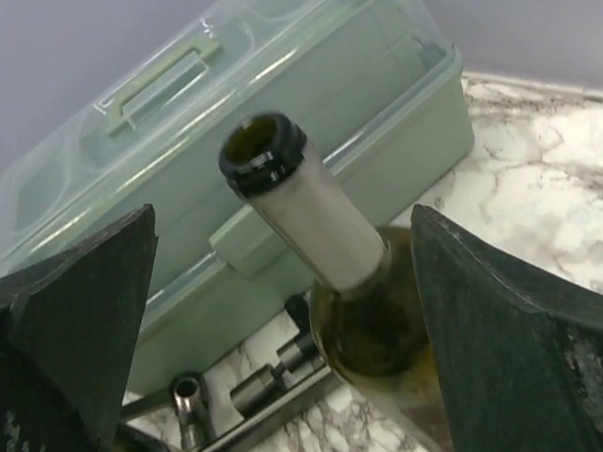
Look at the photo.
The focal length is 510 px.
Prompt: Sideways, where's the translucent plastic box at pixel (327,37) compared to the fingertips?
Response: 2.7cm right

Prompt: What's the along-axis gap between the gripper tips and the translucent plastic box at pixel (327,37)?
Response: 23.2cm

